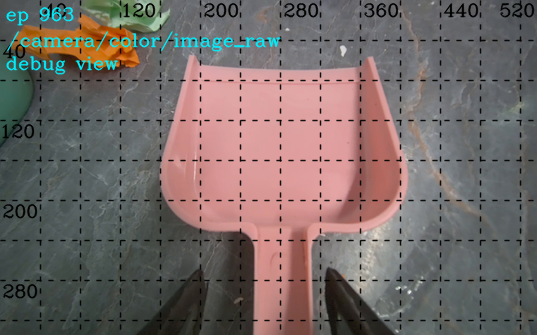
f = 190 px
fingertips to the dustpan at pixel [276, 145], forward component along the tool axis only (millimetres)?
about 70 millimetres
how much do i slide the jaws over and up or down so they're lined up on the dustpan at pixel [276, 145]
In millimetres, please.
right 9 millimetres, then up 41 millimetres
